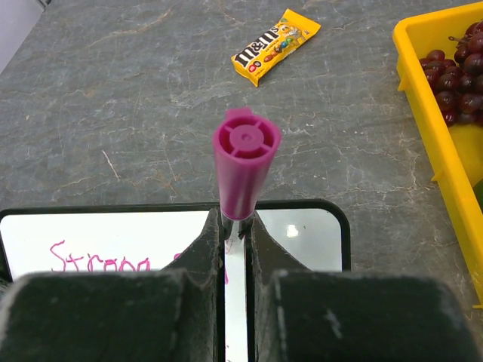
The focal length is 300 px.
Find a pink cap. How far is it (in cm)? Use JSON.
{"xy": [247, 139], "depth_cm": 5.9}
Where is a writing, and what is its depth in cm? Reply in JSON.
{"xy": [91, 263], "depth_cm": 24.4}
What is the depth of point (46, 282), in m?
0.034
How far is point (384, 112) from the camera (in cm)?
36.7
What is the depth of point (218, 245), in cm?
10.3
